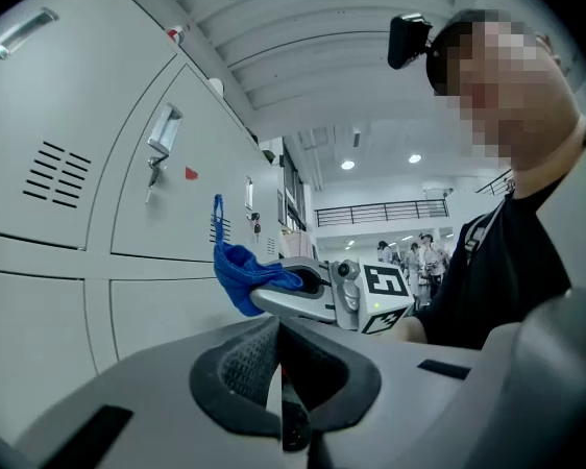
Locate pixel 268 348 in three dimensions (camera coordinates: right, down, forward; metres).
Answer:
(-0.014, 0.072, 0.084)

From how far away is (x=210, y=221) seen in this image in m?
0.296

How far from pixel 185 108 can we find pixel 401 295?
0.469 metres

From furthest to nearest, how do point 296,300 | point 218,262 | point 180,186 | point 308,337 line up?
point 180,186 → point 296,300 → point 218,262 → point 308,337

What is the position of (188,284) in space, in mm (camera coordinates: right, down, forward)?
(-176, 83, 225)

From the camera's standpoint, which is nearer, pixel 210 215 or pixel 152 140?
pixel 152 140

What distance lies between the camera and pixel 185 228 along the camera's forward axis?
9.18 inches

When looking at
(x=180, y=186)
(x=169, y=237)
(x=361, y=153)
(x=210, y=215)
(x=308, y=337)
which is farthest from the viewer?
(x=361, y=153)

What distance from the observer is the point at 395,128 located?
355.0 cm

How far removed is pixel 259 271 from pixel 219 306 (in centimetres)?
20.5

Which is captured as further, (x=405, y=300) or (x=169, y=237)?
(x=169, y=237)

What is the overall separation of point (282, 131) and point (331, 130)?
10.556ft

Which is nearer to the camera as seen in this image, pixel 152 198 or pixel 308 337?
pixel 308 337

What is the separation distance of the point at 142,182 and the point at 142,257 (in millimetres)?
105

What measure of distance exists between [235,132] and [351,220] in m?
5.715

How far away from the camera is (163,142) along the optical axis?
7.39 inches

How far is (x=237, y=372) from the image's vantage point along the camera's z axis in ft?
0.186

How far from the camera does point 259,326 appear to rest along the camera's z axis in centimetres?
8.6

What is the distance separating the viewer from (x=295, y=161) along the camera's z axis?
4418 millimetres

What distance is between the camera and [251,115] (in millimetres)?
1329

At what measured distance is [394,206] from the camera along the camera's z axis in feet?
17.641

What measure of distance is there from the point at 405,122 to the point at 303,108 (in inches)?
155.59

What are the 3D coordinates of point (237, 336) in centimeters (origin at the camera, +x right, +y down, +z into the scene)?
(-2.9, 5.5, 7.2)
